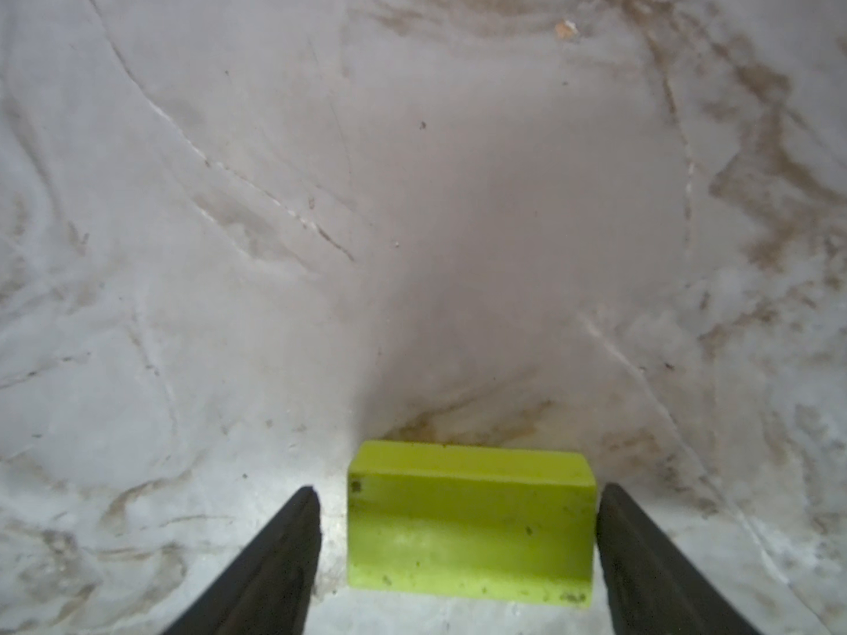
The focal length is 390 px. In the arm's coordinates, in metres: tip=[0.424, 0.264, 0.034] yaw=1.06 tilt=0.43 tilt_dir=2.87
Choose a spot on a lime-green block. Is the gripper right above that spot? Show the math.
Lime-green block: pixel (466, 520)
Where the gripper would land: (455, 507)
Gap right in the image ≈ 0.003 m
Gap up in the image ≈ -0.001 m
Image right, in the arm's axes = (cos(yaw), sin(yaw)) = (cos(1.06), sin(1.06)) = (0.489, 0.872)
Image up, in the arm's axes = (-sin(yaw), cos(yaw)) = (-0.872, 0.489)
Move = gap right · image right + gap up · image up = 0.003 · (0.489, 0.872) + (-0.001) · (-0.872, 0.489) = (0.002, 0.002) m
Goal = tip + move = (0.424, 0.264) + (0.002, 0.002) = (0.426, 0.266) m
Distance to move = √(0.002² + 0.002²) = 0.003 m
Lined up (within 0.02 m)? 0.003 < 0.02, so yes
